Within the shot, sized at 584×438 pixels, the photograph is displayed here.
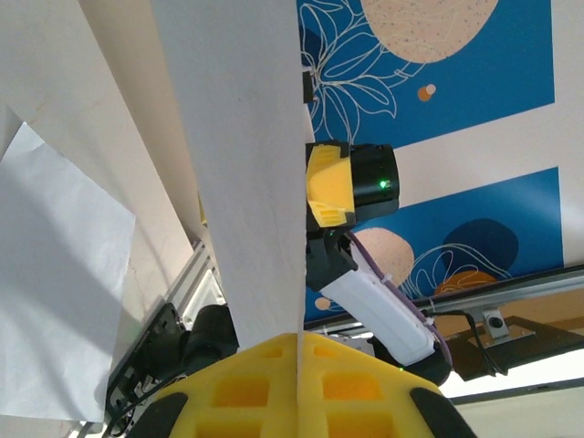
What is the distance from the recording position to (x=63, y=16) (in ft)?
1.768

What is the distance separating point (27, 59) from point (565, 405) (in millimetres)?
2623

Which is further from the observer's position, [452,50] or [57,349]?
[452,50]

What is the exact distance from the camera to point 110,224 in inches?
20.59

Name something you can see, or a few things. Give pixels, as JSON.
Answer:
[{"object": "sheet", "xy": [247, 182]}]

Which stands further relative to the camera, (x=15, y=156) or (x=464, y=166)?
(x=464, y=166)

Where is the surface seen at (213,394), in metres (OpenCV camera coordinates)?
(-0.014, 0.032, 0.065)

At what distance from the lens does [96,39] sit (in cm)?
60.3

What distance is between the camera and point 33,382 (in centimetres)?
35.3

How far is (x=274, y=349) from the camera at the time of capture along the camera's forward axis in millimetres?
82

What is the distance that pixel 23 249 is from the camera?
0.379 m

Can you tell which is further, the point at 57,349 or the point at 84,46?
the point at 84,46

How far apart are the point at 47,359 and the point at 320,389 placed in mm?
423

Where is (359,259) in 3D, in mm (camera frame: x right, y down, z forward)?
(82, 50, 435)

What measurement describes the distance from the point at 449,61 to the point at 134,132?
0.581m

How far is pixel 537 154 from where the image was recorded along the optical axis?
0.689 m

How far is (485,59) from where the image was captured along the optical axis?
2.070 feet

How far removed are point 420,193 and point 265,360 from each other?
2.351ft
